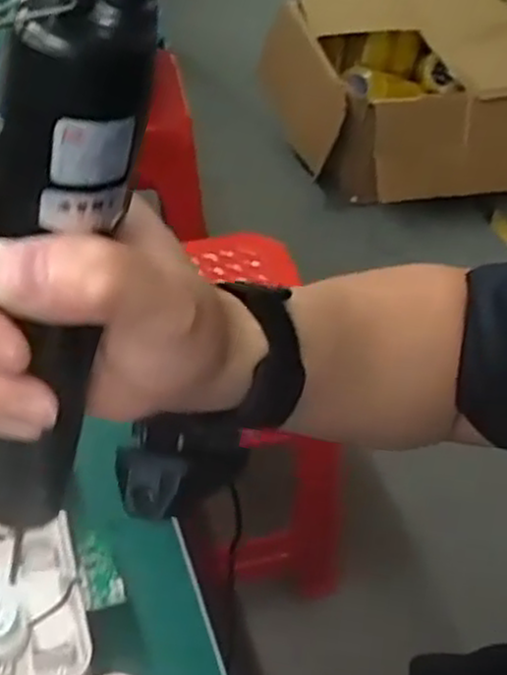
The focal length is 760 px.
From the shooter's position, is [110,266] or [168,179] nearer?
[110,266]

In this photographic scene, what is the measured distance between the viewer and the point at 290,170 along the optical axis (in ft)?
5.95

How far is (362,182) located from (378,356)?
1468 mm

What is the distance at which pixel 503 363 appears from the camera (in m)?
0.36

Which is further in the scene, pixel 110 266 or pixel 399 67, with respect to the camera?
pixel 399 67

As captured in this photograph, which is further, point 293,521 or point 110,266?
point 293,521

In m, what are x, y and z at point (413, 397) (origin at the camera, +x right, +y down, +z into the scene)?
(0.081, 0.031, 0.398)

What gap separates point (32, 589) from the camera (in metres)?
0.41

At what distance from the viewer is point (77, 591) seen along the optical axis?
1.258 feet

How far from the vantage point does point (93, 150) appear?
0.18 meters

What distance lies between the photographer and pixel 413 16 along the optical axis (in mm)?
1890

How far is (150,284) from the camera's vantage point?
0.21 m

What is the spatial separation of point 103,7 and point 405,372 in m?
0.26

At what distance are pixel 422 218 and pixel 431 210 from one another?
0.03 m

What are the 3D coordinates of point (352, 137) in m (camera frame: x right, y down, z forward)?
(0.210, -0.432, 1.688)

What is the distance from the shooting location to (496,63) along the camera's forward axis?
169.2 cm

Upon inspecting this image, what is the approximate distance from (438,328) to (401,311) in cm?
2.0

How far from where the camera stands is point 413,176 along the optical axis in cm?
171.7

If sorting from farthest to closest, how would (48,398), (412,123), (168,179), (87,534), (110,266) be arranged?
(412,123), (168,179), (87,534), (48,398), (110,266)

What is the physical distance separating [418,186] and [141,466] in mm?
1537

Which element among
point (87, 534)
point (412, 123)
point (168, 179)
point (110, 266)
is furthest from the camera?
point (412, 123)

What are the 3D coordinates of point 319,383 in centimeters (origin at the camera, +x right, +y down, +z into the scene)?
(3.3, 2.4, 38.8)
